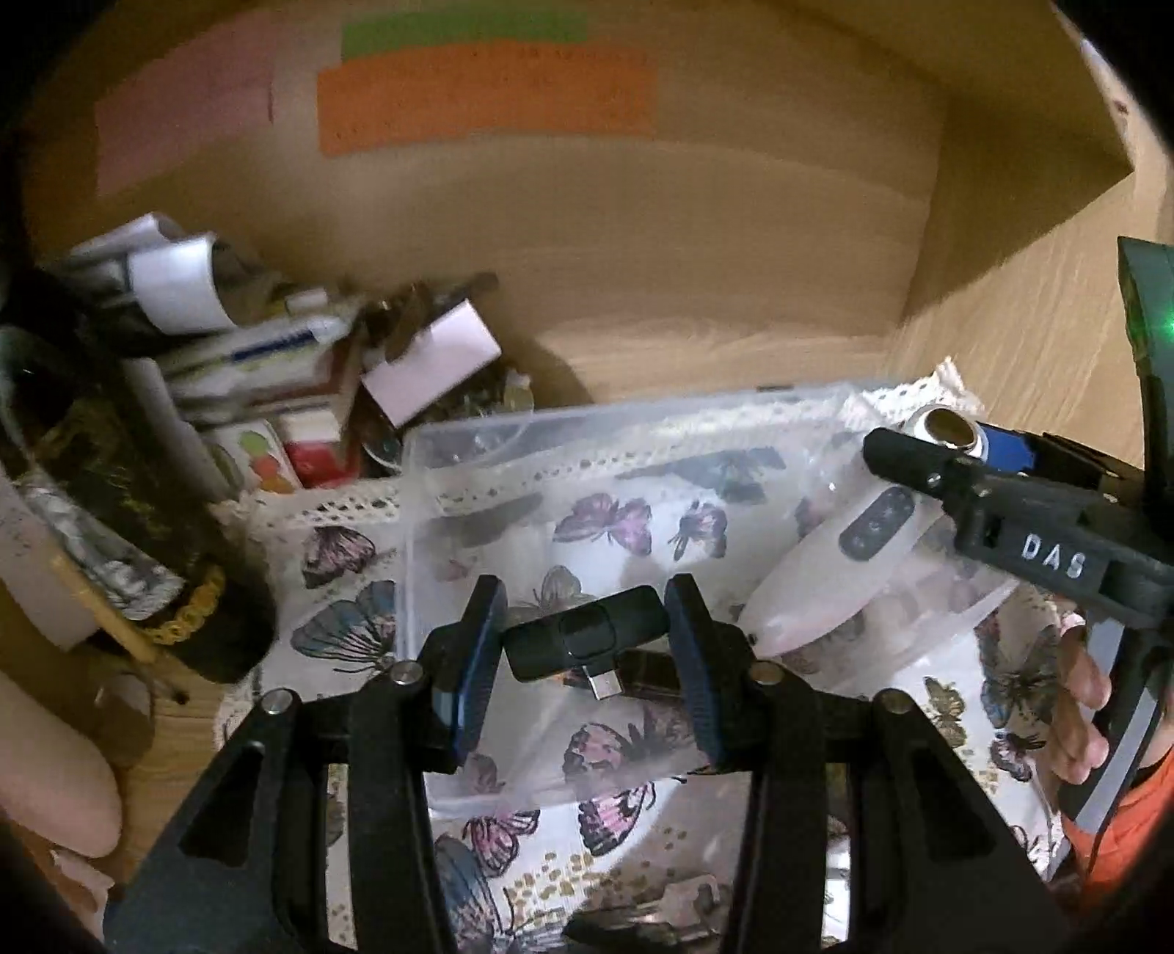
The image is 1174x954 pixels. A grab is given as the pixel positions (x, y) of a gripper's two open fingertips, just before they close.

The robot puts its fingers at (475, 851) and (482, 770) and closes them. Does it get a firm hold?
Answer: Yes

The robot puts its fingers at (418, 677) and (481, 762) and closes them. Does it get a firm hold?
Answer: No

